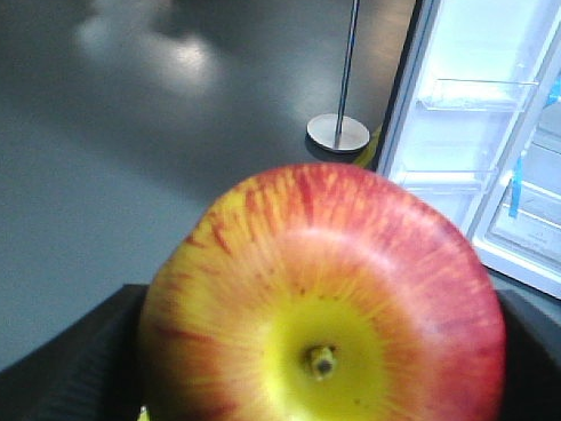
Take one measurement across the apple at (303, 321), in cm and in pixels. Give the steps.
True span: about 6.5 cm
Edge pixels: (139, 321), (502, 321)
Apparent span = 502 - 139 = 363 px
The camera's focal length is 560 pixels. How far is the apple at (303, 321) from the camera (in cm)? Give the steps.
Distance = focal length * true span / apparent span = 560 * 6.5 / 363 = 10.0 cm
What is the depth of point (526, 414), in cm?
9.9
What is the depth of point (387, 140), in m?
1.474
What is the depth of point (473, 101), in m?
1.390
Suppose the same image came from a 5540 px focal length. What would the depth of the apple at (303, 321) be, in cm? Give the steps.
Distance = focal length * true span / apparent span = 5540 * 6.5 / 363 = 99.2 cm
